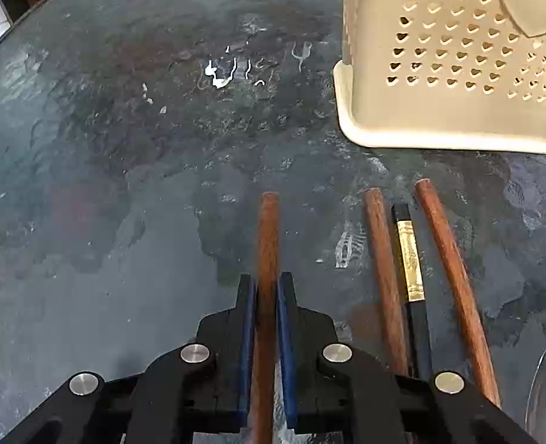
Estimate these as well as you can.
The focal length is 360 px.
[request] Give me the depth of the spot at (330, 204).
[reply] approximately 5.9 inches
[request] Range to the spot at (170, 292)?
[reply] approximately 5.4 inches
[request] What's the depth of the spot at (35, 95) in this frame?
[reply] approximately 7.9 inches
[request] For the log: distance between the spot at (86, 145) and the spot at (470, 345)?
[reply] approximately 8.1 inches
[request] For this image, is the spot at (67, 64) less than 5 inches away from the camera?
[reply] no
